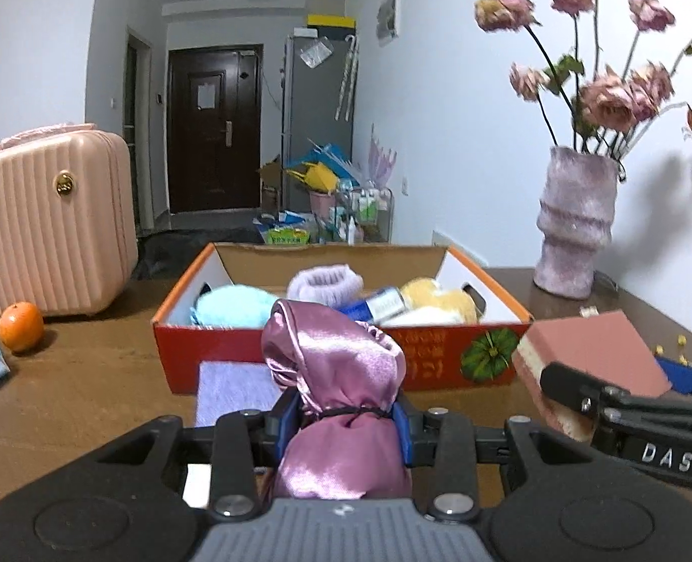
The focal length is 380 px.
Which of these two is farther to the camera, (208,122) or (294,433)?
(208,122)

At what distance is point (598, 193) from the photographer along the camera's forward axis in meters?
0.468

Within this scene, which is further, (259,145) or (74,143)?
(259,145)

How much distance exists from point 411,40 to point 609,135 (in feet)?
4.901

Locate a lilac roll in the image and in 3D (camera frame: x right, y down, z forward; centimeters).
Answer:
(325, 282), at (-2.3, 0.2, 42.9)

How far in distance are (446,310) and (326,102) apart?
9.182ft

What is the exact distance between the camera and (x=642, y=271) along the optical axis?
0.577 m

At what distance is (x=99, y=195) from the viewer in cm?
36.6

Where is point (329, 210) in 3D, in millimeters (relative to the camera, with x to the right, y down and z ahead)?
(-109, -469, 2486)

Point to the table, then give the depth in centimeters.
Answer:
(86, 370), 31.2 centimeters

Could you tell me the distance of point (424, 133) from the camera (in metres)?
1.619

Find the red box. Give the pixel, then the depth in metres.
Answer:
(440,360), 0.309 metres

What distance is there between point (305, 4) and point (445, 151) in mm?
3519

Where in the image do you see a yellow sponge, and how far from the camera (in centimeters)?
(441,302), 37.1 centimeters

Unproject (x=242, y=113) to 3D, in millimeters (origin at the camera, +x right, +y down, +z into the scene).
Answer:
(-1257, -2071, 4180)

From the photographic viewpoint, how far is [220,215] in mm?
4426

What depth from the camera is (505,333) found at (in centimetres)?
30.6

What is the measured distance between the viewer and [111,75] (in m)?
2.274

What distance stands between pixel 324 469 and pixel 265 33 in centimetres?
490.6

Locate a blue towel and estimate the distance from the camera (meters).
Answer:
(232,305), 0.319 meters

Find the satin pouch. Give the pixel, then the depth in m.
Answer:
(343,400), 0.121 m

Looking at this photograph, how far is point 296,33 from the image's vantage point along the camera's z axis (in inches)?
97.22

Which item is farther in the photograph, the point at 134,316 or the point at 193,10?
the point at 193,10
